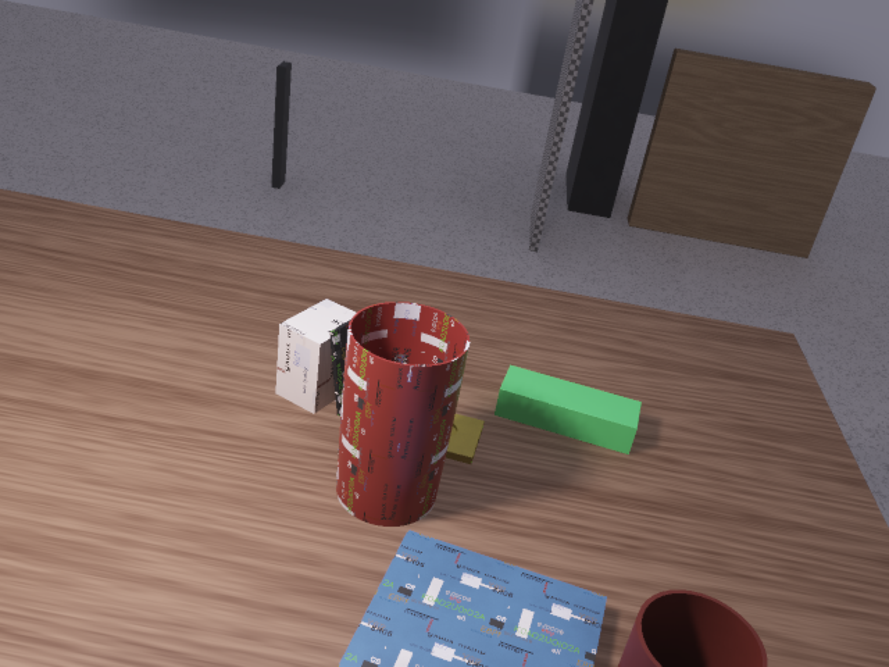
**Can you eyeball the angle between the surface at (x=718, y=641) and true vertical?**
0 degrees

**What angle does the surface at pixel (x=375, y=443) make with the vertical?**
1 degree

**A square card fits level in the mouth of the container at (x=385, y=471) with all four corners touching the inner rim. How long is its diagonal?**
9 cm

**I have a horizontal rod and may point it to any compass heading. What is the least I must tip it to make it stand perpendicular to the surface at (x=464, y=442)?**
90 degrees

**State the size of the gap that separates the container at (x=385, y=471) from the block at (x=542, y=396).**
12 cm

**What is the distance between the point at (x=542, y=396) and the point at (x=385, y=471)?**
22 cm

